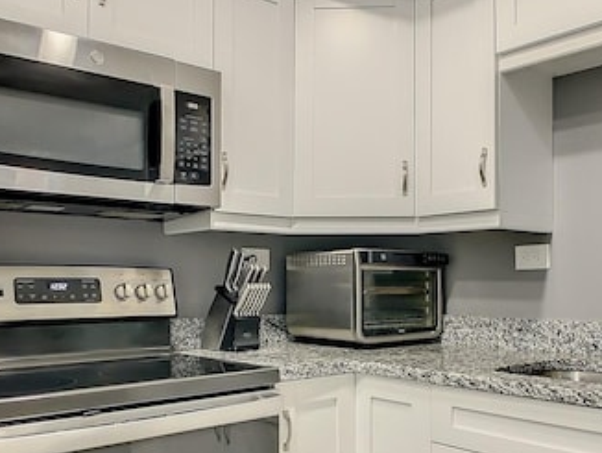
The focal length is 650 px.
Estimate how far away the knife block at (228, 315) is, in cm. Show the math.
Edges: (223, 285), (223, 351)
Physical size: about 21.7 cm
Size in pixels = 351 - 285 = 66 px
Distance = focal length * physical size / size in pixels = 650 * 21.7 / 66 = 213.7 cm
